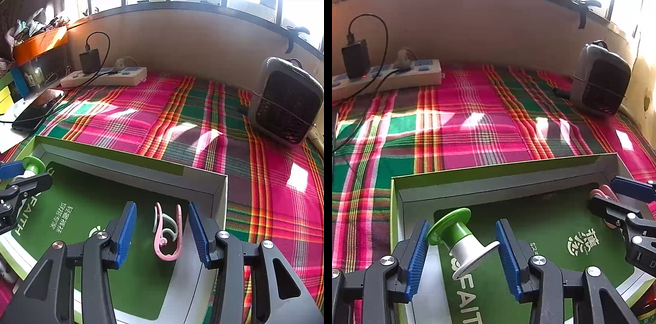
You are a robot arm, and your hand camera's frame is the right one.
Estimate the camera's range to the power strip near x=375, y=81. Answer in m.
Looks like 0.251m.

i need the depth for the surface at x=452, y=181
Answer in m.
Its depth is about 0.145m.

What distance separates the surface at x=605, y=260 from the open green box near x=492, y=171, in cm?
That's roughly 14.2cm.

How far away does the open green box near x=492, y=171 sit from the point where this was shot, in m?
Around 0.153m.

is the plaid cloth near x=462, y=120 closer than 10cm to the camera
Nope

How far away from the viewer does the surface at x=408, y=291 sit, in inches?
The surface at x=408, y=291 sits about 2.3in away.

